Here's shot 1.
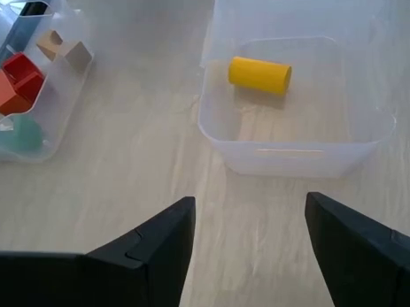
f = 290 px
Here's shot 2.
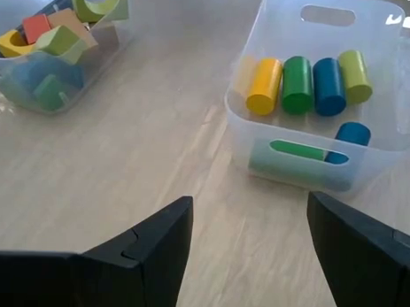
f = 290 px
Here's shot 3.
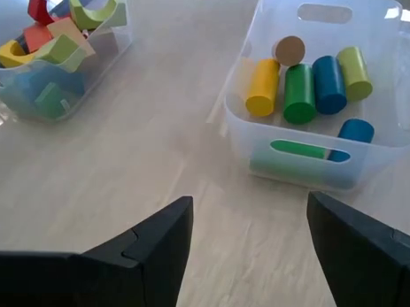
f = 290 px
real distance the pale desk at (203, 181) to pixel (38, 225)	15.0 cm
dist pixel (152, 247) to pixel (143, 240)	0.4 cm
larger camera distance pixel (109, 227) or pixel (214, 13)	pixel (214, 13)
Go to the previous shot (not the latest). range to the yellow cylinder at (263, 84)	29.1 cm
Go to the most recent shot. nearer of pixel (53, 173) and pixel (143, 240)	pixel (143, 240)
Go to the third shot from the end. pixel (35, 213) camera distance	30.6 cm
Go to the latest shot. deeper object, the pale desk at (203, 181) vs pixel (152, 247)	the pale desk at (203, 181)
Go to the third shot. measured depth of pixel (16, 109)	32.1 cm
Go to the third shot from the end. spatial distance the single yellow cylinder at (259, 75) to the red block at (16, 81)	29.4 cm
